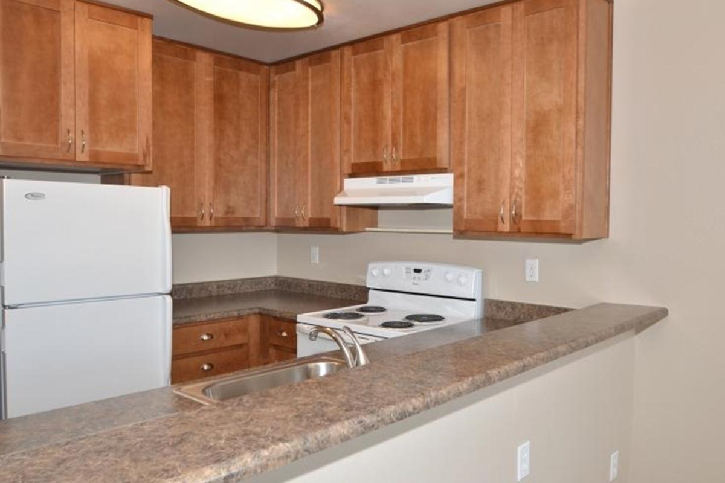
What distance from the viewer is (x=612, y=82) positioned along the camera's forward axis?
2633mm

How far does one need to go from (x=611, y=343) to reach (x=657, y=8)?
1452 mm

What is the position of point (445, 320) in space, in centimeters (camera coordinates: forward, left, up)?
(297, -42, -40)

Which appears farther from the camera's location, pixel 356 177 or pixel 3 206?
pixel 356 177

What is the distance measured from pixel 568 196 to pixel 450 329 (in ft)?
2.61

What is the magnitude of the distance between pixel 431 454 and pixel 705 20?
6.93 ft

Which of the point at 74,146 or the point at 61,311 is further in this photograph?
the point at 74,146

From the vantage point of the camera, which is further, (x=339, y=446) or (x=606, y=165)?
(x=606, y=165)

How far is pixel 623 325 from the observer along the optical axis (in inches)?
83.2

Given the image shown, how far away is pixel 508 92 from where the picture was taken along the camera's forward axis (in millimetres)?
2646

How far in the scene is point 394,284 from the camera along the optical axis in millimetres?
3355

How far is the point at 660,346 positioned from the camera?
8.30 feet

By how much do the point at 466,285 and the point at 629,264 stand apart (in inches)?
31.2

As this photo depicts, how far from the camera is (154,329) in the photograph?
8.73 feet

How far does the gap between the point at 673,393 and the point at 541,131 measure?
1.26 m

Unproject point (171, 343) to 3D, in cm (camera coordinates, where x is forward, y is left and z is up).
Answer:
(286, 94, -50)

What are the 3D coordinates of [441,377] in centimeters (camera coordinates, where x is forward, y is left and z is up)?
(131, -18, -31)

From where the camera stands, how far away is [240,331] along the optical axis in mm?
3393

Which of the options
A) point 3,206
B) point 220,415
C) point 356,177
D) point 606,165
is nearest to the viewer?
point 220,415

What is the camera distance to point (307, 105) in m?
3.59

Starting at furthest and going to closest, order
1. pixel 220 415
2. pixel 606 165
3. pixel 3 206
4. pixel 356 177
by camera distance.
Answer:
pixel 356 177, pixel 606 165, pixel 3 206, pixel 220 415

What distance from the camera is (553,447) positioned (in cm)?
198

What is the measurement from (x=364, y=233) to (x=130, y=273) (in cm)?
156
